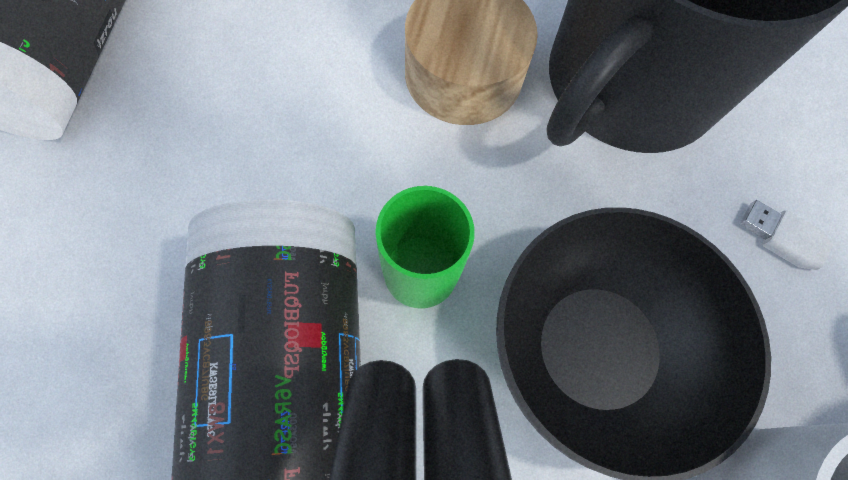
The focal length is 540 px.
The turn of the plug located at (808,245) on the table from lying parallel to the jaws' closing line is 36°.
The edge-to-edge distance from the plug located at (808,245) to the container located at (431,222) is 0.121 meters.
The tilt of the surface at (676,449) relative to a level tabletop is 62°.
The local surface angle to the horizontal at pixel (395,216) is 90°.
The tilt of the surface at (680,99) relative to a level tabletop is 88°.
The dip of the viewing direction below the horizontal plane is 71°.
